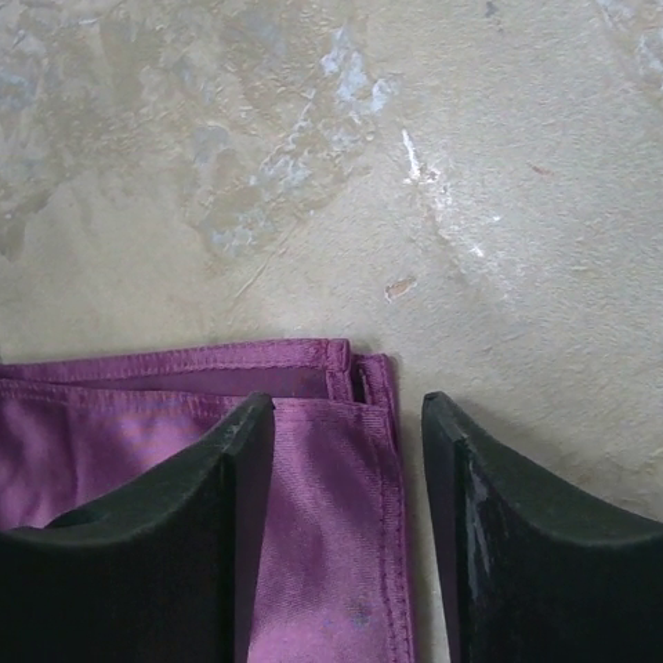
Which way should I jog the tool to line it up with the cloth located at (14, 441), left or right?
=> The cloth located at (14, 441)? left.
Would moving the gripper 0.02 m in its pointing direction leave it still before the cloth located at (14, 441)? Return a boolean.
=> true
